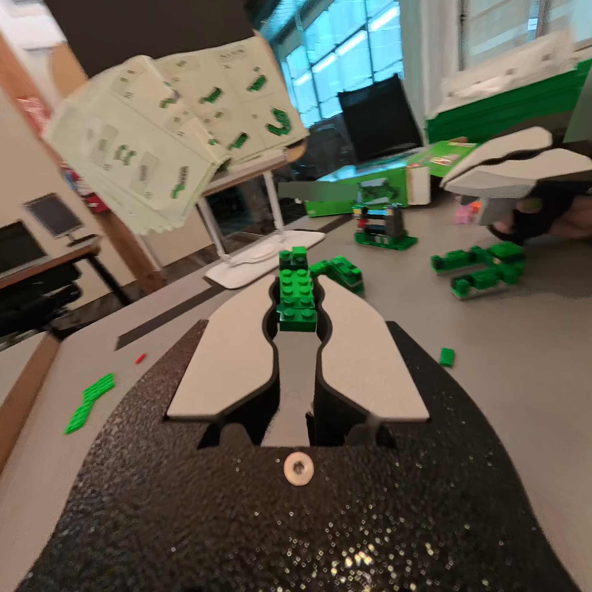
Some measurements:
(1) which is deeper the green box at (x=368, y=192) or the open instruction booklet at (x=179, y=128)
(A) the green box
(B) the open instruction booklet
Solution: (A) the green box
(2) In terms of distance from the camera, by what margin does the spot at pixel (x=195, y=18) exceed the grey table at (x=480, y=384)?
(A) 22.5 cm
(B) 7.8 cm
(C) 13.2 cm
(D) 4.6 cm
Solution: (A) 22.5 cm
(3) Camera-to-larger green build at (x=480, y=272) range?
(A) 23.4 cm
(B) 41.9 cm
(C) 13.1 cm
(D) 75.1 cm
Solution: (A) 23.4 cm
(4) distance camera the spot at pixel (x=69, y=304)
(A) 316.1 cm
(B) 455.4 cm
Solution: (A) 316.1 cm
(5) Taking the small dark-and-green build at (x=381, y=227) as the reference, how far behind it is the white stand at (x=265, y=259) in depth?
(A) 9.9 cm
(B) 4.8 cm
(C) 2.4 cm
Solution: (A) 9.9 cm
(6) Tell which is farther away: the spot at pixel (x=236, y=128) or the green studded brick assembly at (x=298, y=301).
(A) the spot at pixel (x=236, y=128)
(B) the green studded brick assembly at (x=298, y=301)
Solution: (A) the spot at pixel (x=236, y=128)
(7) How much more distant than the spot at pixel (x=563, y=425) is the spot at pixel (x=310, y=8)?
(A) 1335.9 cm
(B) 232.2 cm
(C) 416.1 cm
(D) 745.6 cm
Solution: (C) 416.1 cm
